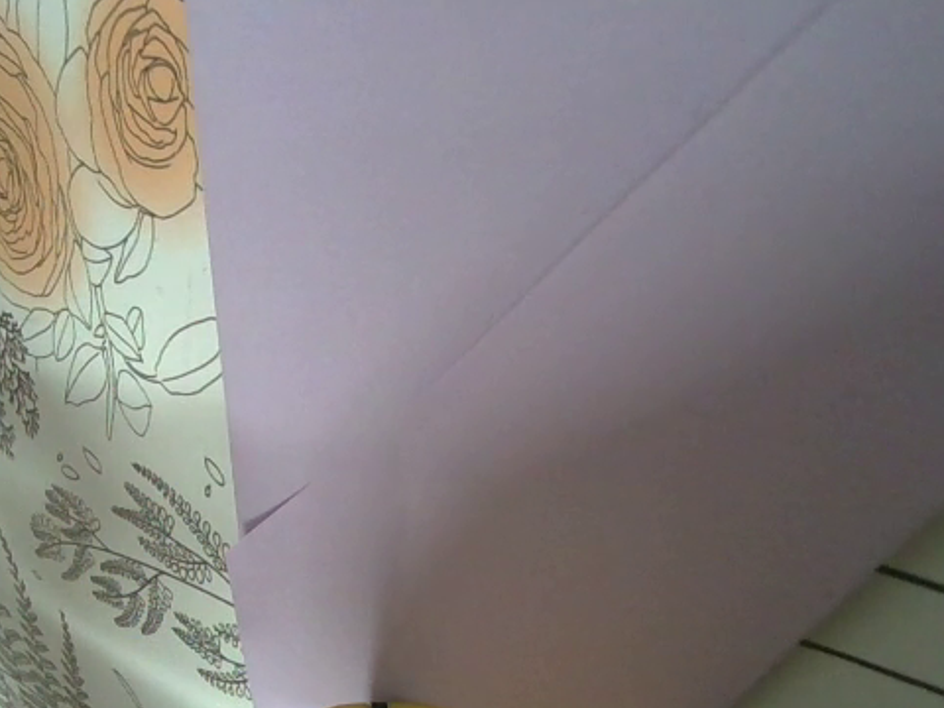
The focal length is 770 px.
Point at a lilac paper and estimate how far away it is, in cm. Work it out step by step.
Position in the image: (736, 392)
Opposite edges: (551, 271), (841, 593)
Size in the image = sqrt((841 - 551)^2 + (593 - 271)^2) = 433 px
Actual size ≈ 3.2 cm
Distance from the camera = focal length * actual size / size in the image = 770 * 3.2 / 433 = 5.7 cm
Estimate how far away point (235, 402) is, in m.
0.095
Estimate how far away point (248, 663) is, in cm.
11.1
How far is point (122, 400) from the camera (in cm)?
11.4
